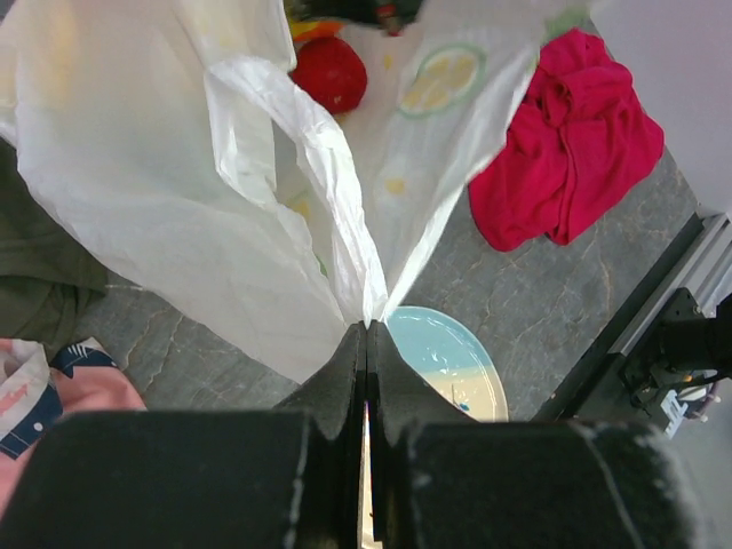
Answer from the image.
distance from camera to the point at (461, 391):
42.7 centimeters
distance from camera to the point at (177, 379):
33.0 centimeters
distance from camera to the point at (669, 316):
59.3 centimeters
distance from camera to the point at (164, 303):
33.6 centimeters
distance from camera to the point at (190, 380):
33.3 centimeters
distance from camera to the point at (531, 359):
48.5 centimeters
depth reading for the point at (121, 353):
31.7 centimeters
